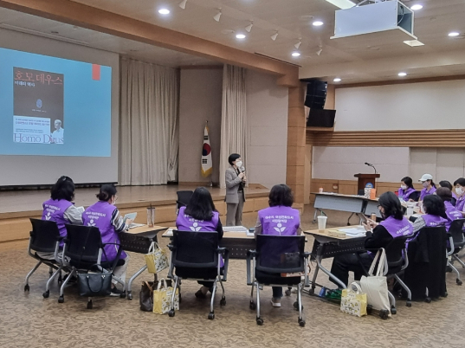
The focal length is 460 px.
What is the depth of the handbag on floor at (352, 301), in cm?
425.4
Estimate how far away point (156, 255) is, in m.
4.33
